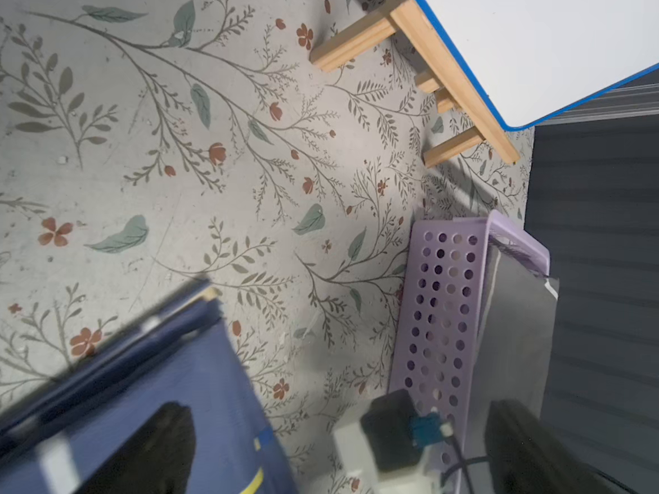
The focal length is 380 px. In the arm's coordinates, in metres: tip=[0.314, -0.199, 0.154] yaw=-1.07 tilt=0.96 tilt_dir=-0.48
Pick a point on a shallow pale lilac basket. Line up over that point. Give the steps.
Shallow pale lilac basket: pixel (446, 254)
Where the gripper would land: (118, 317)
Error right in the picture ≈ 0.271 m
Error up in the picture ≈ 0.008 m
Picture right, in the arm's axes = (cos(yaw), sin(yaw)) = (cos(-1.07), sin(-1.07)) = (0.480, -0.877)
Picture up, in the arm's axes = (-sin(yaw), cos(yaw)) = (0.877, 0.480)
Move = error right × picture right + error up × picture up = 0.271 × (0.480, -0.877) + 0.008 × (0.877, 0.480) = (0.137, -0.234) m
New position = tip + move = (0.314, -0.199) + (0.137, -0.234) = (0.451, -0.433) m
Distance to move = √(0.137² + (-0.234)²) = 0.271 m
Lined up before moving (within 0.02 m)? 0.271 ≥ 0.02, so no
